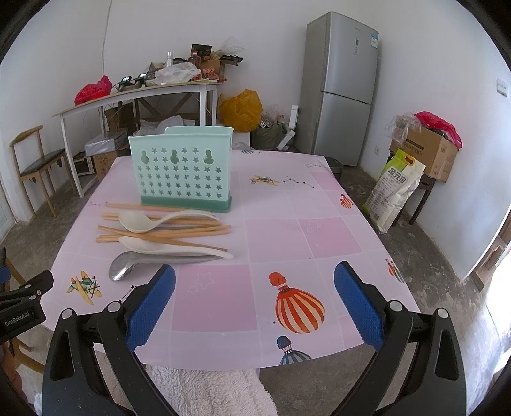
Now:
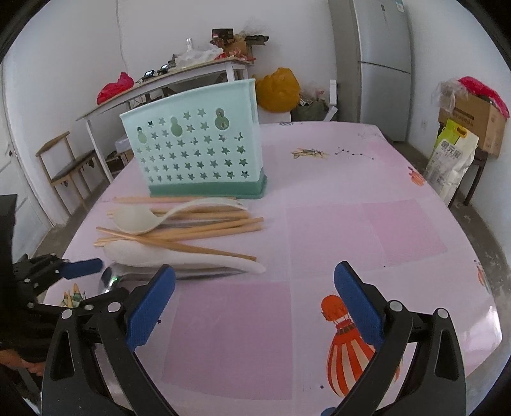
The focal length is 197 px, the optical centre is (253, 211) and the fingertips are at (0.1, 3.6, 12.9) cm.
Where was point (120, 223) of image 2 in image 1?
[126, 223]
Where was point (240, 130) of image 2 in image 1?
[220, 166]
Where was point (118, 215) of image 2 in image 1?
[123, 218]
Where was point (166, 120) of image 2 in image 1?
[167, 150]
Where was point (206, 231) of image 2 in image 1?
[191, 232]
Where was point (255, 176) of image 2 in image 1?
[225, 197]
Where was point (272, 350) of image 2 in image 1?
[241, 302]
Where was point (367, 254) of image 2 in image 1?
[299, 250]
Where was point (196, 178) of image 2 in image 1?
[182, 194]
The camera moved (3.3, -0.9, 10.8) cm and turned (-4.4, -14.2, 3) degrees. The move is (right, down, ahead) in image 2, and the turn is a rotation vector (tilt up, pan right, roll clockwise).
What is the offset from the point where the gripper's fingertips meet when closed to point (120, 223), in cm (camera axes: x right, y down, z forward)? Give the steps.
Same point in image 1: (126, 223)
Lens distortion: large, but it mostly cancels out here
Corrected for the turn = (126, 223) rotated by (4.4, 14.2, -3) degrees = (187, 212)
Parallax in x = 187 - 120 = 67 px
Pixels from centre = 187 - 253 = -66 px
Depth = (focal length * move right - pixels from centre * move ahead) / parallax = (197 * 3.3 - (-66) * 10.8) / 67 = (650.1 - (-712.8)) / 67 = 1362.9 / 67 = 20.3 cm
Right of the camera ~ -16.4 cm
Down from the camera ~ 1.5 cm
From the fingertips = (right, down, depth) - fingertips = (-16.4, 1.5, 20.3) - (0.1, 3.6, 12.9) = (-16.5, -2.1, 7.4) cm
Would closing now pinch that exact spot? no
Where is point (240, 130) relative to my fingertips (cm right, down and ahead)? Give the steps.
Same point in image 1: (220, 166)
Lens distortion: small
Corrected for the turn = (220, 166) rotated by (4.4, 14.2, -3) degrees = (266, 151)
Parallax in x = 266 - 240 = 26 px
Pixels from centre = 266 - 253 = 13 px
Depth = (focal length * move right - pixels from centre * move ahead) / parallax = (197 * 3.3 - 13 * 10.8) / 26 = (650.1 - 140.4) / 26 = 509.7 / 26 = 19.6 cm
Right of the camera ~ -1.4 cm
Down from the camera ~ -8.6 cm
From the fingertips = (right, down, depth) - fingertips = (-1.4, -8.6, 19.6) - (0.1, 3.6, 12.9) = (-1.5, -12.2, 6.7) cm
Would closing now pinch that exact spot? no
